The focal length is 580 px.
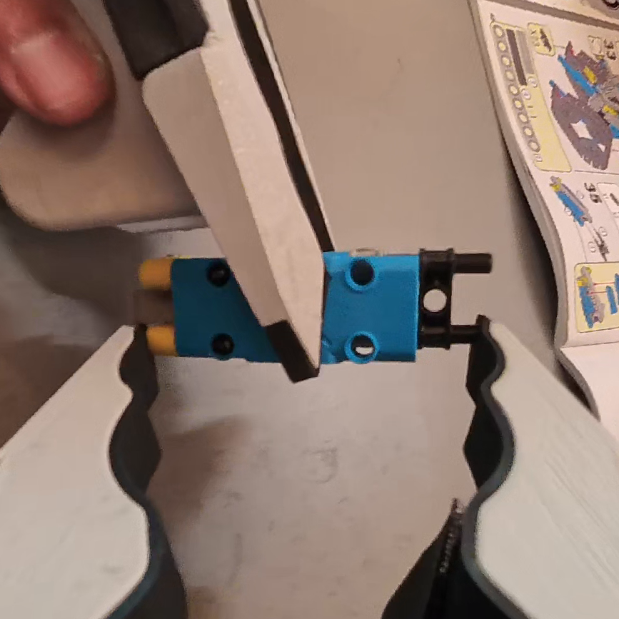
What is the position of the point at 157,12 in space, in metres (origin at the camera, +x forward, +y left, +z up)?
(0.100, 0.024, 0.047)

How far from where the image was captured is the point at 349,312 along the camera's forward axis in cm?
12.6

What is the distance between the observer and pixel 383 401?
0.22m

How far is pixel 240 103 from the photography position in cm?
10.7

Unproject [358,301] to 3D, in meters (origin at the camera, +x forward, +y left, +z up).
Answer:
(0.126, -0.011, 0.001)

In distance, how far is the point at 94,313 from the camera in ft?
0.61

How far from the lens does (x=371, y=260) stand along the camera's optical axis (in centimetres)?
12.5

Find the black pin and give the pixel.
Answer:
[440,303]

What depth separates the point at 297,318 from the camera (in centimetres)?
11.9

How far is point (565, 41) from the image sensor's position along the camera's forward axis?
0.34 metres

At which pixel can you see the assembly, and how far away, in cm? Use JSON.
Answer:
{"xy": [370, 306], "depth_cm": 12.6}

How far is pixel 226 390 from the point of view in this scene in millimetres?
197
